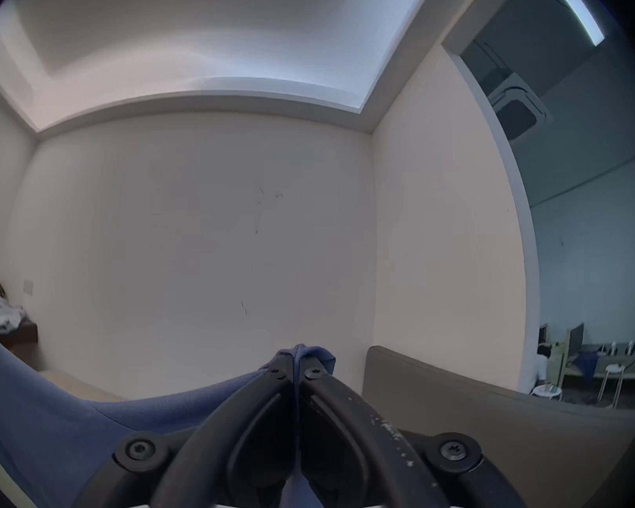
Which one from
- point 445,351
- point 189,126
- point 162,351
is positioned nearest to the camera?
point 445,351

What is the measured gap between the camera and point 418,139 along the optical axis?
0.910 m

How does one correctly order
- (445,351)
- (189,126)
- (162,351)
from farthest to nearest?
(189,126)
(162,351)
(445,351)

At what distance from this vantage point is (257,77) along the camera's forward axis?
123.4 cm

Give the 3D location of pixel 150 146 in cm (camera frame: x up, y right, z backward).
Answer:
(73.1, -108.7, -108.5)

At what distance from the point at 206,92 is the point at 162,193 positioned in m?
0.717

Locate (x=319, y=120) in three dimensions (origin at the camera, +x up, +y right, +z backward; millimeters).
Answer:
(892, 28, -1326)

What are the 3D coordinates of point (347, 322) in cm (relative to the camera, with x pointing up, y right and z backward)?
(-35.6, 15.9, -112.1)

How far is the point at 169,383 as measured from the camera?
2.813ft

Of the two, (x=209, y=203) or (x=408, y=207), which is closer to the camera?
(x=408, y=207)

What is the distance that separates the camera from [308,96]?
1.260 metres

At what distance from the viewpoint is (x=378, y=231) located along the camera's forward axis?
128.0 centimetres

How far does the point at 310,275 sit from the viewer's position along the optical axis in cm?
113.3

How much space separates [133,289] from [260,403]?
1.294 meters

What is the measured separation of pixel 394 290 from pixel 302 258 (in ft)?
1.618

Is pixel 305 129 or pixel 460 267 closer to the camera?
pixel 460 267

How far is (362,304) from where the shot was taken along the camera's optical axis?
1.157m

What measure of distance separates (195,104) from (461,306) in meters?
1.776

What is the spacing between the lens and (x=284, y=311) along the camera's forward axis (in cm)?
106.8

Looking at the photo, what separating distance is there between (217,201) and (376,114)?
44.18 inches

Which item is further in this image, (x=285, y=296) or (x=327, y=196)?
(x=327, y=196)

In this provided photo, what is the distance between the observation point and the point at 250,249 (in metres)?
1.098

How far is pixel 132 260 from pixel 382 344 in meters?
1.434
